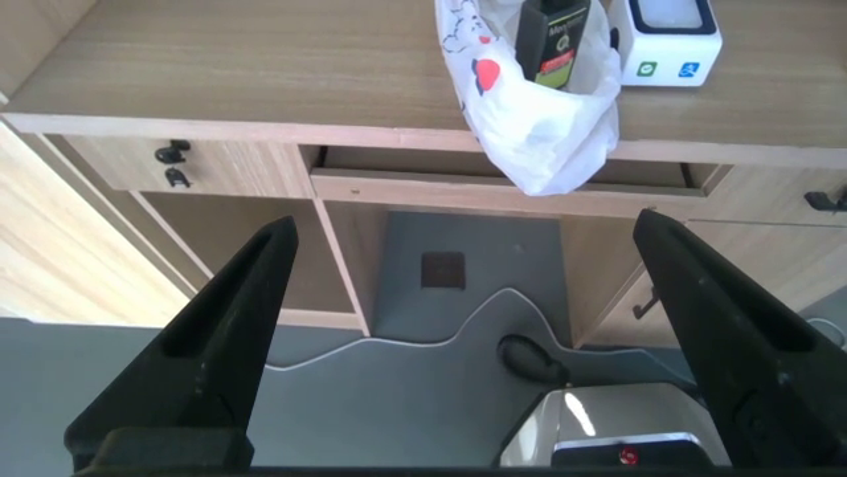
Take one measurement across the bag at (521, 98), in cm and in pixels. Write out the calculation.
Real span ≈ 14.5 cm
Edge pixels: (459, 98), (614, 98)
Span in pixels = 614 − 459 = 155 px
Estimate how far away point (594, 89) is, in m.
0.423
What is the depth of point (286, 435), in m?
0.951
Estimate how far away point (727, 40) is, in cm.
53.8
